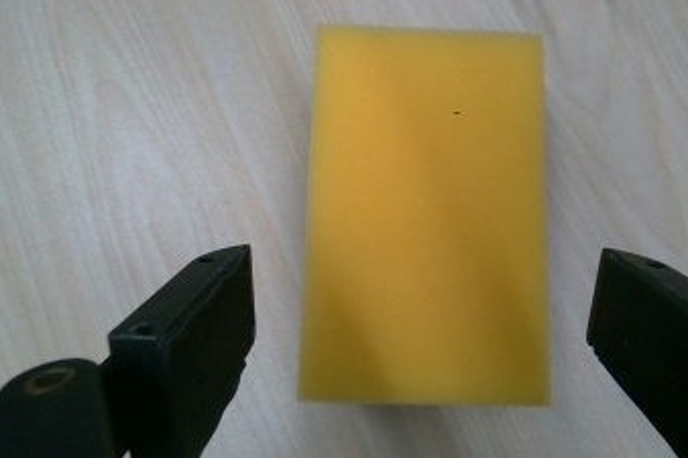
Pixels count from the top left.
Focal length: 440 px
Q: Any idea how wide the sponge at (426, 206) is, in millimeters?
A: 68mm.
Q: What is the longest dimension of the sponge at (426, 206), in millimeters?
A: 109mm.
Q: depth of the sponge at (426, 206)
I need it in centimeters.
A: 13cm.
